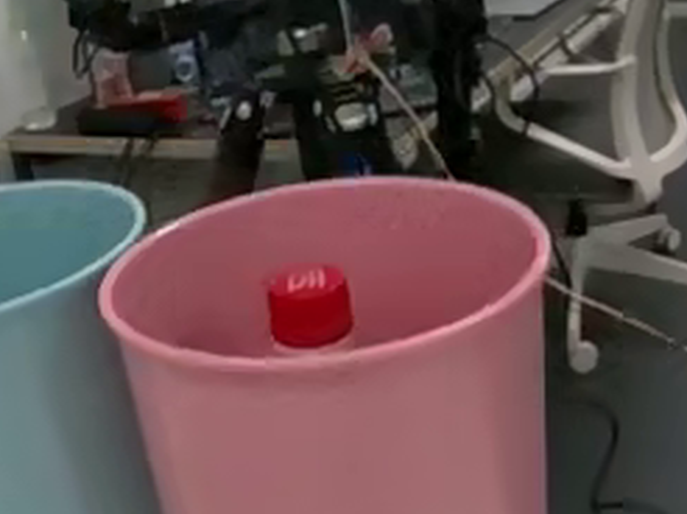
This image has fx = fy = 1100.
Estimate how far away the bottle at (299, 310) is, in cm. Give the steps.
Physical size ≈ 3.0 cm
Edge pixels: (268, 314), (349, 306)
Size in pixels = √((349 − 268)² + (314 − 306)²) = 81 px
Distance from the camera = focal length × physical size / size in pixels = 1100 × 3.0 / 81 = 40.7 cm
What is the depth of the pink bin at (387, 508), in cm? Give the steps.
Physical size ≈ 13.9 cm
Edge pixels: (164, 507), (541, 509)
Size in pixels = √((541 − 164)² + (509 − 507)²) = 377 px
Distance from the camera = focal length × physical size / size in pixels = 1100 × 13.9 / 377 = 40.6 cm
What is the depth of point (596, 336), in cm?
245.7
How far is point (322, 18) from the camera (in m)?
0.953
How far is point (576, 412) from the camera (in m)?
2.196
